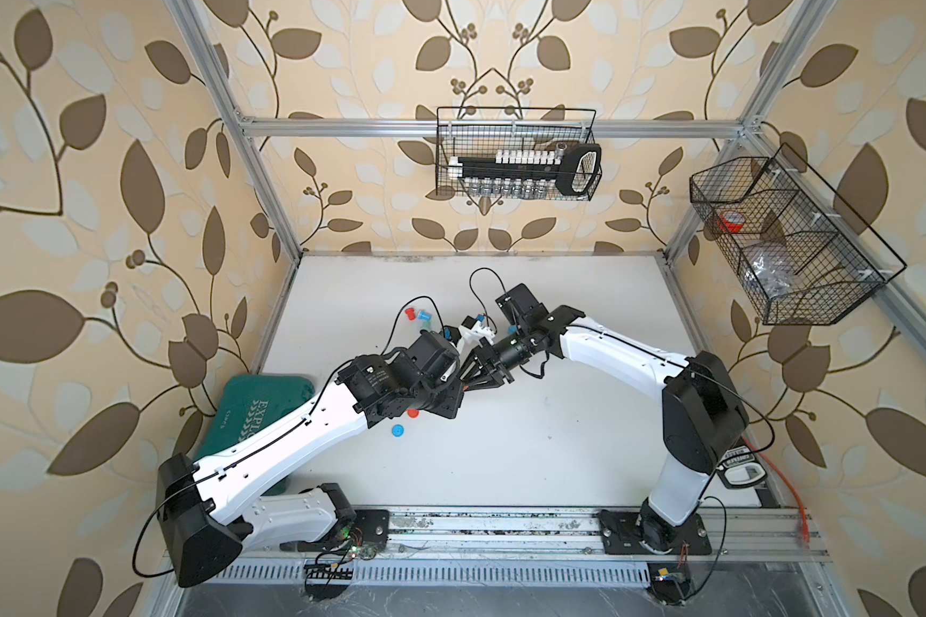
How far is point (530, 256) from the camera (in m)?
1.229
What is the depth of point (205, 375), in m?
0.853
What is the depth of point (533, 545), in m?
0.747
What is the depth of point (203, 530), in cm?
38.0
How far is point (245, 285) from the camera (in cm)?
100.6
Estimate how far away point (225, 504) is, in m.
0.397
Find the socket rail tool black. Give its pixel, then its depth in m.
(572, 168), 0.846 m
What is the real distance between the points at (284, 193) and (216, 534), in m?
0.913
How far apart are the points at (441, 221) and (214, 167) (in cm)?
57.8
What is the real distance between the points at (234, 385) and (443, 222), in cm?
68.6
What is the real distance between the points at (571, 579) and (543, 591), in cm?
5.5
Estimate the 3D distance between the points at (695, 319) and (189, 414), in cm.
128.0
